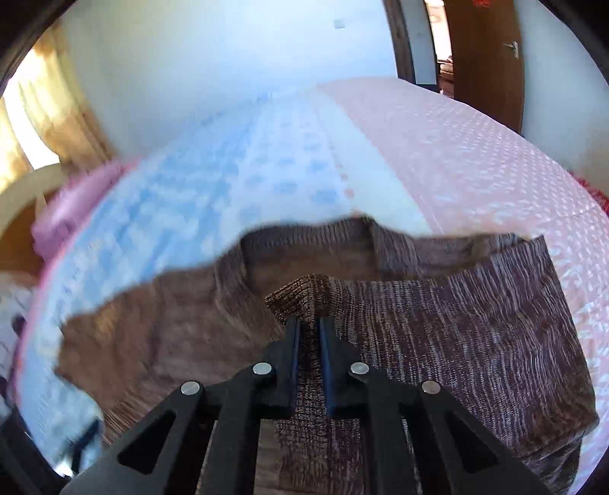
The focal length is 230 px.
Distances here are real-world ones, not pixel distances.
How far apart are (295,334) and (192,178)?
0.436 metres

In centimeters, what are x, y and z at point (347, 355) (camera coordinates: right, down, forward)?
(1.6, 3.7, 8.8)

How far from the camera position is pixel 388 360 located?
0.124m

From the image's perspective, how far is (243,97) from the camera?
61.75 inches

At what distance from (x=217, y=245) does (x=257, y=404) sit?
0.686 ft

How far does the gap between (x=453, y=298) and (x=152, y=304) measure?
270 mm

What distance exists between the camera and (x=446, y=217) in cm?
19.6

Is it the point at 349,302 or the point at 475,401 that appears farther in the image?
the point at 349,302

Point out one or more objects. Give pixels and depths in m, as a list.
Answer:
- brown knit sweater (457, 324): 0.126 m

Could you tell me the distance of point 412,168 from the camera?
0.257m

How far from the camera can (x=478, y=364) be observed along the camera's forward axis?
0.344 ft

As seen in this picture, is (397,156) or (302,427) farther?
(397,156)

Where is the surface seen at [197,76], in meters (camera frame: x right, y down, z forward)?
(-0.925, -1.569, 1.343)

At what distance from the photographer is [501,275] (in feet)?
0.422

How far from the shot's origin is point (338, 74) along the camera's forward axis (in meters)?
1.489

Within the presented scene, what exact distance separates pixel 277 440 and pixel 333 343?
77mm

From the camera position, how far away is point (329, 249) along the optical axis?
18.7cm

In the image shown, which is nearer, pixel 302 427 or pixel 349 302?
pixel 302 427
